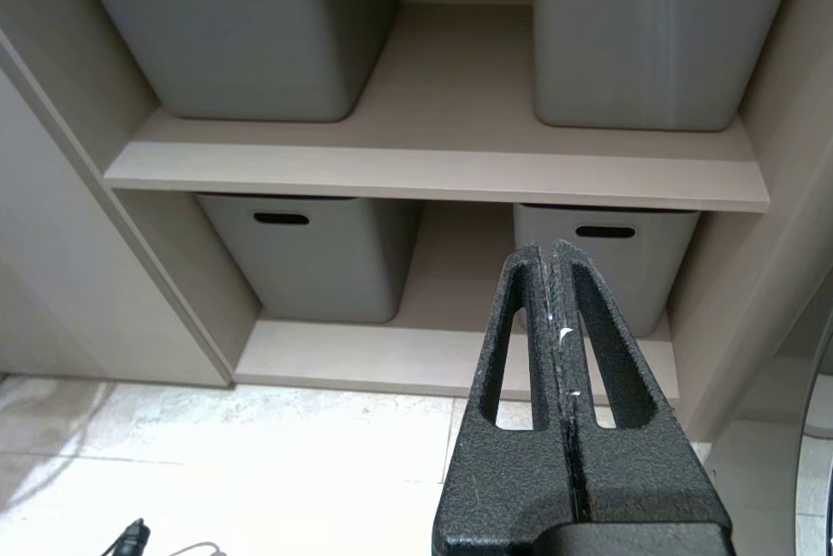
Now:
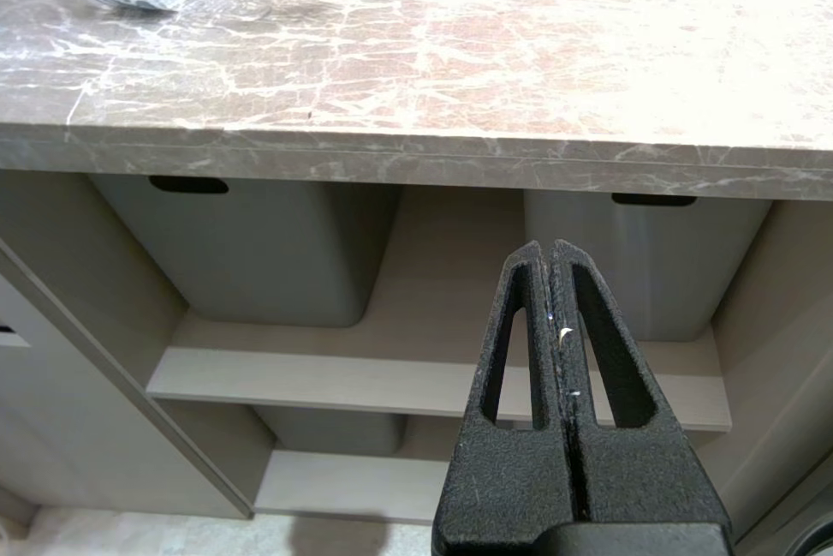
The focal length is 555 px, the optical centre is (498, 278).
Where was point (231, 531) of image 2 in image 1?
[210, 401]
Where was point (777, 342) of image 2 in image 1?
[827, 59]
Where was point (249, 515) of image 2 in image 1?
[230, 384]
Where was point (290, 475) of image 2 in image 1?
[276, 344]
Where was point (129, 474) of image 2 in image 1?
[95, 316]
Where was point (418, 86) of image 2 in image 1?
out of view
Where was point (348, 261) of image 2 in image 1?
[330, 21]
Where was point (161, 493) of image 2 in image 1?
[132, 349]
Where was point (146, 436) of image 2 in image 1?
[108, 248]
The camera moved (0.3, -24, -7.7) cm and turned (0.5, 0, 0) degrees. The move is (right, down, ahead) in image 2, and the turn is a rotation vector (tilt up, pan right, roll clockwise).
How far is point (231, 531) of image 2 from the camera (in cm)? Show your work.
Match in image 1: (210, 401)
Lens distortion: small
Without the rotation = (210, 401) rotated by (-0.5, 0, 0) degrees = (209, 406)
Disparity in y = 406 - 531 = -125 px
Pixels from centre = 406 - 278 = 128 px
Depth = (focal length * move down - pixels from centre * move ahead) / disparity = (555 * (-24) - 128 * (-7.7)) / (-125) = (-13320 - (-985.6)) / (-125) = -12334.4 / (-125) = 98.7 cm
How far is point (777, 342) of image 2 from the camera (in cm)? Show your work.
Match in image 1: (827, 59)
Lens distortion: small
Without the rotation = (827, 59) rotated by (-0.5, 0, 0) degrees = (826, 65)
Disparity in y = 65 - 342 = -277 px
Pixels from centre = 65 - 278 = -213 px
Depth = (focal length * move down - pixels from centre * move ahead) / disparity = (555 * (-24) - (-213) * (-7.7)) / (-277) = (-13320 - 1640.1) / (-277) = -14960.1 / (-277) = 54.0 cm
